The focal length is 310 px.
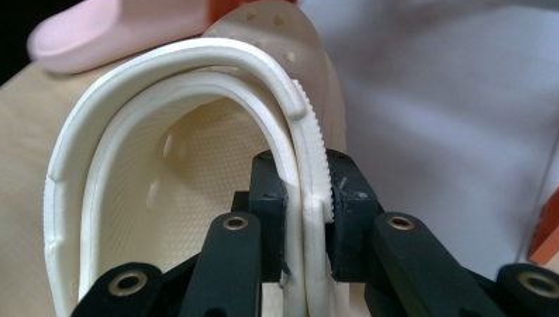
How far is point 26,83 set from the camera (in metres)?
0.329

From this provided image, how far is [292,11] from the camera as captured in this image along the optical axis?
0.460 ft

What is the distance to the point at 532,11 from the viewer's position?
24.7cm

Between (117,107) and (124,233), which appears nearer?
(117,107)

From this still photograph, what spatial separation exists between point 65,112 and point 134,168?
9.30 inches

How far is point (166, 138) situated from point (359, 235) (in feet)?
0.342

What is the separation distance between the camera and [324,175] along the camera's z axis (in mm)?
83

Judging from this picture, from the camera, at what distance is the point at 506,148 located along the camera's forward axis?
0.628ft

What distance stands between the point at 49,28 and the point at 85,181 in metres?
0.316

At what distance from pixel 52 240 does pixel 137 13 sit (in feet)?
0.849

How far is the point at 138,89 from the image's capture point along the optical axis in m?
0.095

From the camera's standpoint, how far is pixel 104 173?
10.2 cm

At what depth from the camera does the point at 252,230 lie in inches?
2.71

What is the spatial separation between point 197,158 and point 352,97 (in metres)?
0.131

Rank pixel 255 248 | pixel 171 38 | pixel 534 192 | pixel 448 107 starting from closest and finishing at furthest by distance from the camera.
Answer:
1. pixel 255 248
2. pixel 534 192
3. pixel 448 107
4. pixel 171 38

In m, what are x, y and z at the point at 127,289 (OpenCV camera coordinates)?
(-0.028, 0.024, 0.056)

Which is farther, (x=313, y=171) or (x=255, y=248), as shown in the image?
(x=313, y=171)

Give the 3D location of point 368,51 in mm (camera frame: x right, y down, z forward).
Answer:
(74, -89, 256)

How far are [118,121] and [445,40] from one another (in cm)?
25.2

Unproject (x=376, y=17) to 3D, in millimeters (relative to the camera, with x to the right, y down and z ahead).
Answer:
(87, -126, 275)

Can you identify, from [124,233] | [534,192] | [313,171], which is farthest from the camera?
[534,192]

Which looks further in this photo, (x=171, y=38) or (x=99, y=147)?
(x=171, y=38)

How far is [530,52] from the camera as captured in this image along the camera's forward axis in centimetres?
22.7
